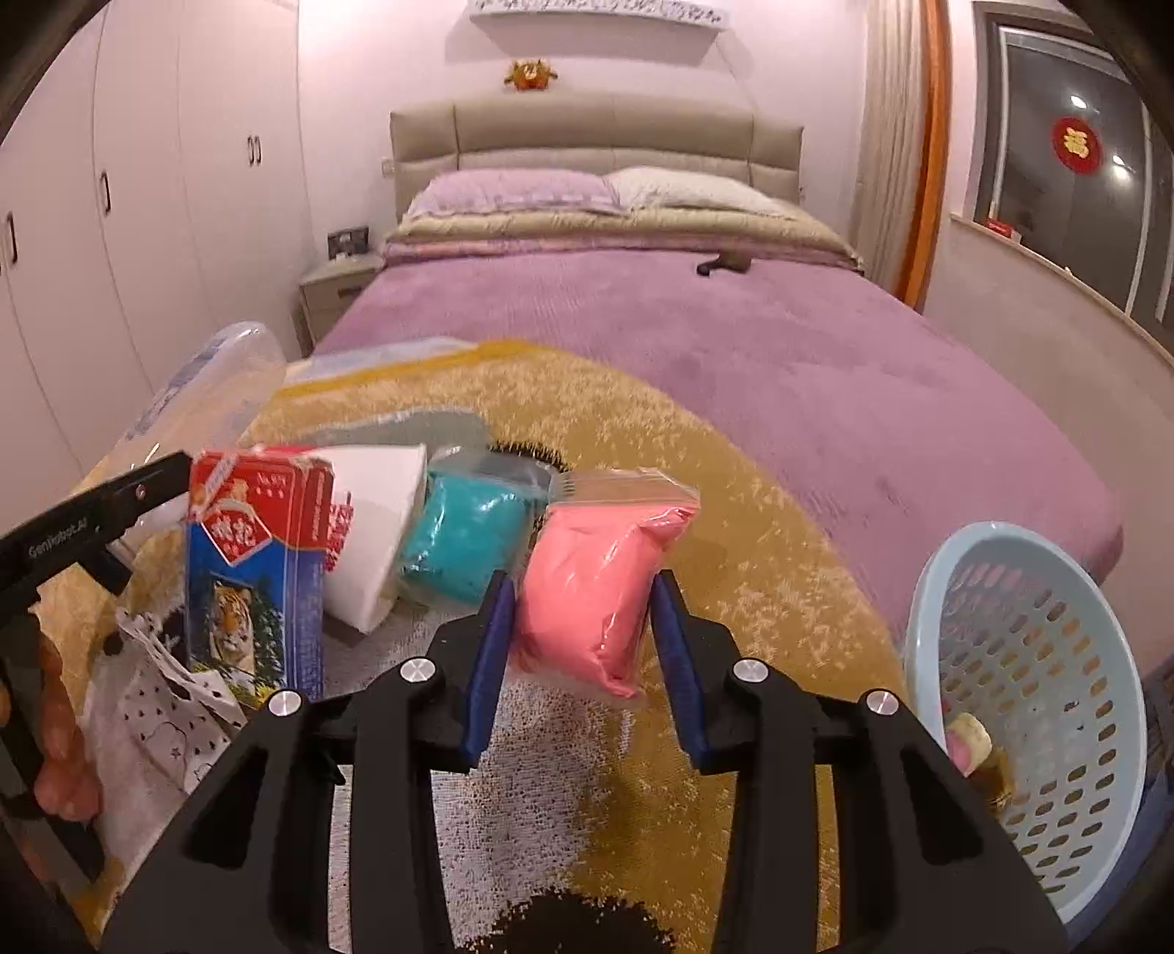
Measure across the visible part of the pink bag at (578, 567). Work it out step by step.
True size ≈ 3.2 cm
Endpoints: (532, 553), (649, 590)
Size in the image = sqrt((649 - 532)^2 + (590 - 553)^2) = 123 px
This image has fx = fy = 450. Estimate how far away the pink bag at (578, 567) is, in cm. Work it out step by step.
Depth = focal length * true size / size in the image = 450 * 3.2 / 123 = 11.7 cm
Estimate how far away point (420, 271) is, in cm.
115.1
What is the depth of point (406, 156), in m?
1.459
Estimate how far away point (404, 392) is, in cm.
25.3
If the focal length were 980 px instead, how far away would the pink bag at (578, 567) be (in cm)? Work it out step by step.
Depth = focal length * true size / size in the image = 980 * 3.2 / 123 = 25.5 cm
